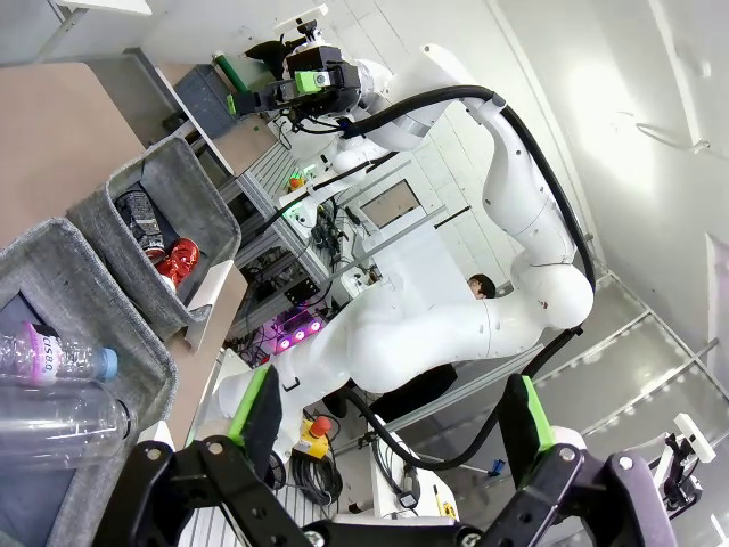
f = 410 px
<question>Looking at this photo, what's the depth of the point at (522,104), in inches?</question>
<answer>79.5</answer>
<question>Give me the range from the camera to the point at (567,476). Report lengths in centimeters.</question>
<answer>8.4</answer>
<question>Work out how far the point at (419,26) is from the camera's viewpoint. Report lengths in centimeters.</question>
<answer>198.5</answer>
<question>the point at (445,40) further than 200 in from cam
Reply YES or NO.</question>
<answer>NO</answer>
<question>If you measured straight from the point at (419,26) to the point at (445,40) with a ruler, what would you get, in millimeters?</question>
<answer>166</answer>
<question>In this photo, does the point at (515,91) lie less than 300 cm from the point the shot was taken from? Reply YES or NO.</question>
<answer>YES</answer>
